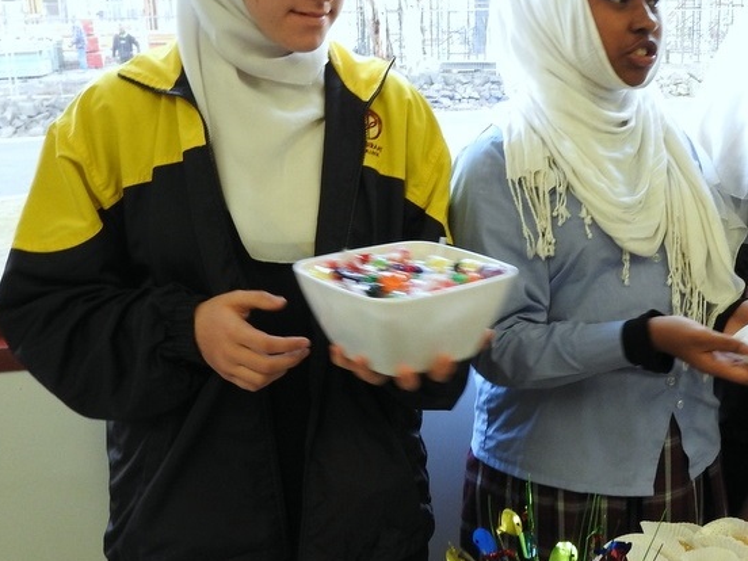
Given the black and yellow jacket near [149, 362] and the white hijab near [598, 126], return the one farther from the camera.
The white hijab
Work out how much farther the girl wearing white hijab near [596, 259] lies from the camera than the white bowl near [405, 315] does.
Roughly 0.43 meters
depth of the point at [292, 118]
Roughly 1.99 meters
